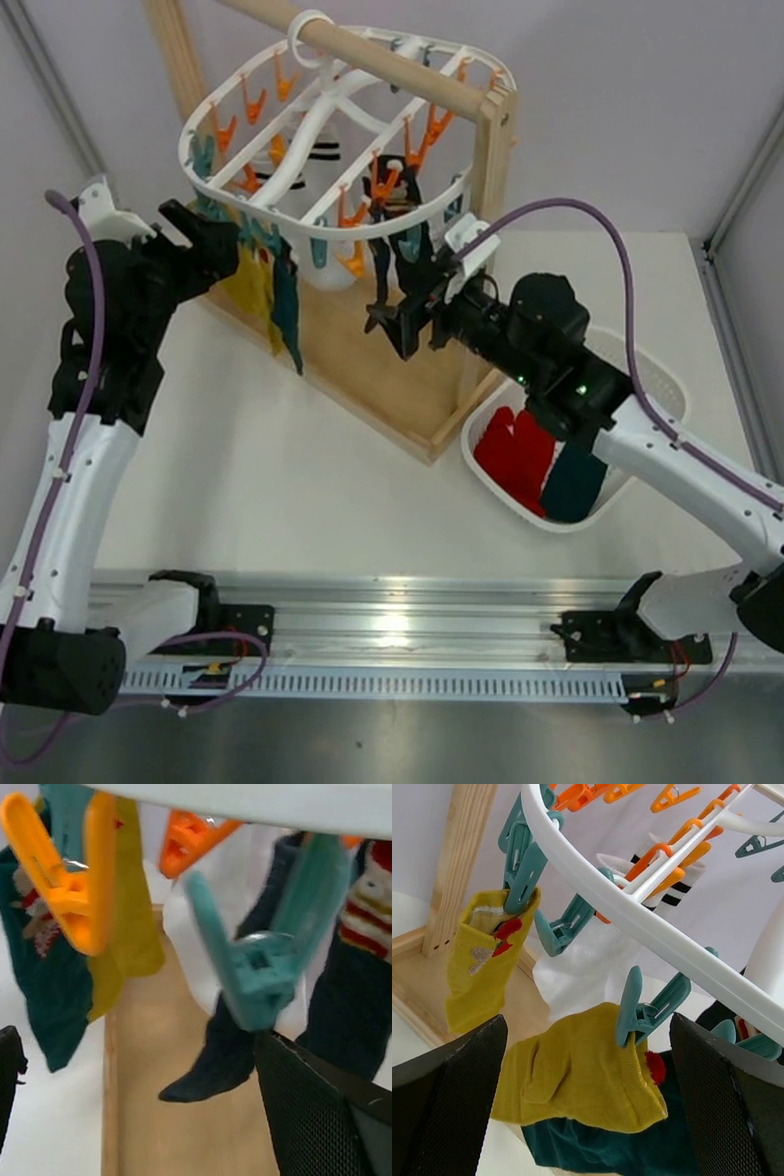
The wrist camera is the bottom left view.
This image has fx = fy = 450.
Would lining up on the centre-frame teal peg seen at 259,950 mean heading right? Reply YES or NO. YES.
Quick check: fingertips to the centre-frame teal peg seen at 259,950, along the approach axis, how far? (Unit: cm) About 1.3 centimetres.
